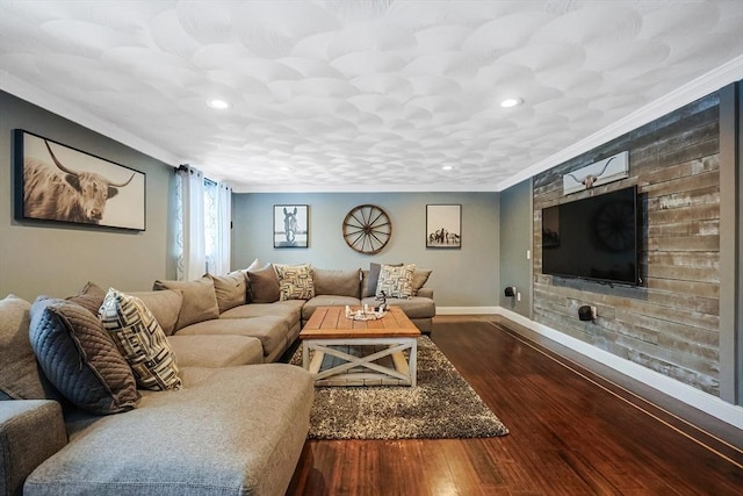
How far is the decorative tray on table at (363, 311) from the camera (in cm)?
297.4
